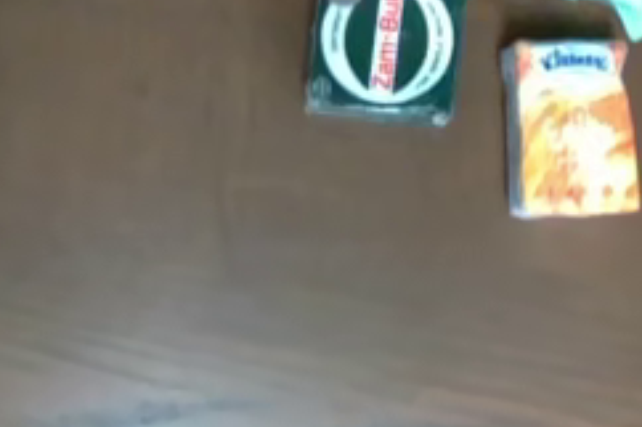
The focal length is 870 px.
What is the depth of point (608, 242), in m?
0.389
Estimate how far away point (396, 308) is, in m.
0.378
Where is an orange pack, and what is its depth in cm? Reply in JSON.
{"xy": [569, 112], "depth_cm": 35.7}
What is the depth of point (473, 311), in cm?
38.1
